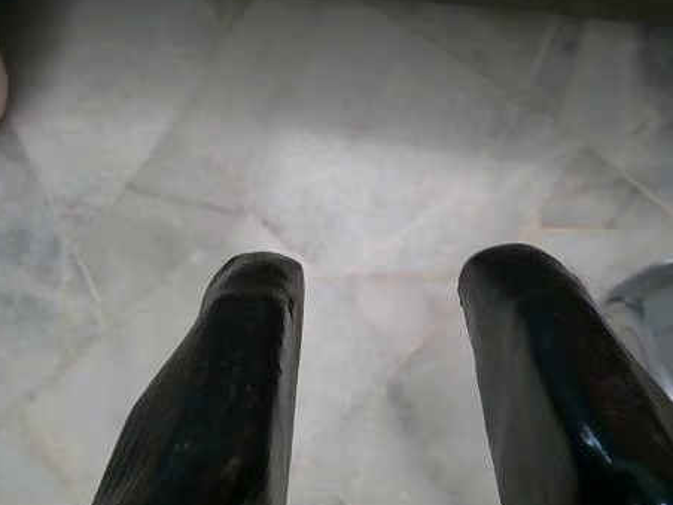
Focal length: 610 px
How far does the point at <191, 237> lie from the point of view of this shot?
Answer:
67.7 cm.
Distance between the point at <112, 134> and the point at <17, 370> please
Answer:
30.0 cm.
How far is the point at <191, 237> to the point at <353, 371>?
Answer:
23.3 cm.
